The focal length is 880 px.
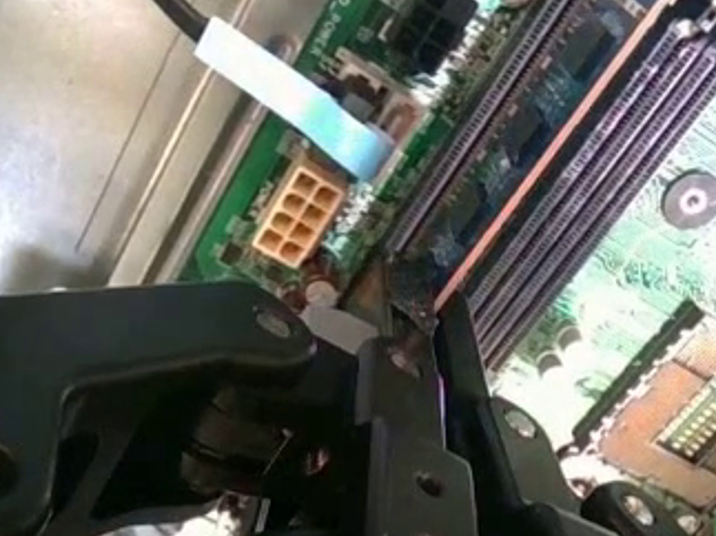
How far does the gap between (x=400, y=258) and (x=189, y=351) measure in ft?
0.24

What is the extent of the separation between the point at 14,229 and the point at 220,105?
2.19 inches

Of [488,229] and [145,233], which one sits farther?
[145,233]

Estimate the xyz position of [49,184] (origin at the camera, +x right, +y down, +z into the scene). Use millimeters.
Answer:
(-66, -17, 191)

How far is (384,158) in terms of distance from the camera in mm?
151

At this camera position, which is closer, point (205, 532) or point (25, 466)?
point (25, 466)

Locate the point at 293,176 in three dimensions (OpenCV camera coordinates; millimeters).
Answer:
(-12, -16, 162)

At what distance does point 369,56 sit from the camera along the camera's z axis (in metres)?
0.16

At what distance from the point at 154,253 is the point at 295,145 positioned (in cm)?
4.6

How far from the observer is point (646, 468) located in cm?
20.2

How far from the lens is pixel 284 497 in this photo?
0.11 meters

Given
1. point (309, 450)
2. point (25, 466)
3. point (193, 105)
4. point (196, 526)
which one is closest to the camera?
point (25, 466)

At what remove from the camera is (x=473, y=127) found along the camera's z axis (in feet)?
0.54

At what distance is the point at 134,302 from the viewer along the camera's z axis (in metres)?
0.10

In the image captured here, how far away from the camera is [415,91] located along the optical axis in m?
0.16

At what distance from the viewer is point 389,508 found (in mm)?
85

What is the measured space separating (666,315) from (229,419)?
0.379ft

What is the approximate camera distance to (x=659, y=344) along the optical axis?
0.19 m

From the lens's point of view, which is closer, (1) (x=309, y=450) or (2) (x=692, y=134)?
(1) (x=309, y=450)

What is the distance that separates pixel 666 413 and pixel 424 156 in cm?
8.3

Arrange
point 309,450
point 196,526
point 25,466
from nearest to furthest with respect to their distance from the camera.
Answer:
1. point 25,466
2. point 309,450
3. point 196,526

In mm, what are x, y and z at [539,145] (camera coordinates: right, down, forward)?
(33, -22, 164)

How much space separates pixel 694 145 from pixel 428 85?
0.05 m
